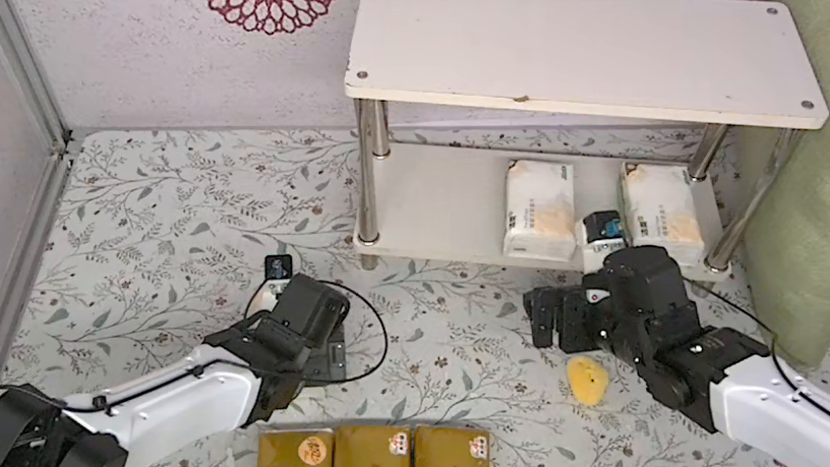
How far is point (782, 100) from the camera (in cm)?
78.4
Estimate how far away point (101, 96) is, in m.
1.229
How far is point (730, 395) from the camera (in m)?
0.590
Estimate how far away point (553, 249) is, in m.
0.973
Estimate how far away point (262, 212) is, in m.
1.142
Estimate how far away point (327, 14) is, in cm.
112.7
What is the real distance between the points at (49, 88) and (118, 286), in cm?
37.6
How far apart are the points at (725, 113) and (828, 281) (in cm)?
23.8
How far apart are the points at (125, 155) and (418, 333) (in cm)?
56.4
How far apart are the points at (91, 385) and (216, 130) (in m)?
0.464
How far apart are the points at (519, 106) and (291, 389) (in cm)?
36.7
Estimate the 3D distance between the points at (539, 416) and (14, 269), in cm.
78.4
